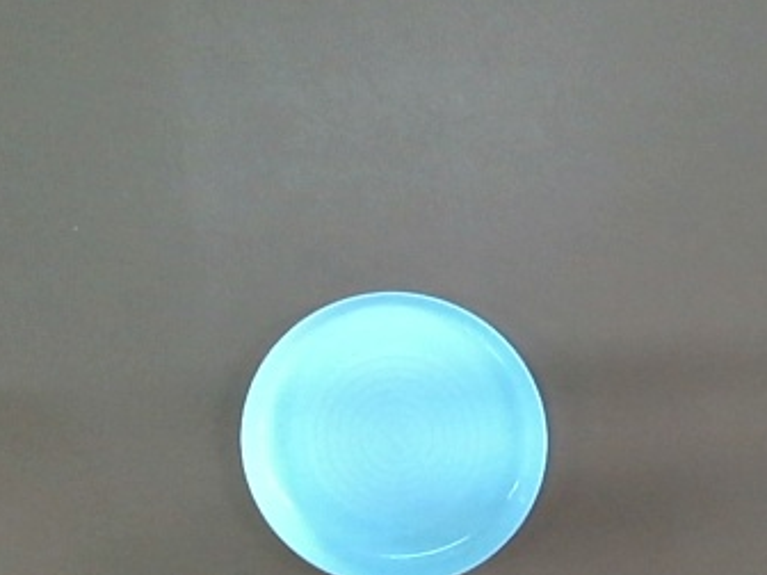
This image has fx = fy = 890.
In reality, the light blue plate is 18.4 centimetres wide.
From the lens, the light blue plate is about 55.0 centimetres away.
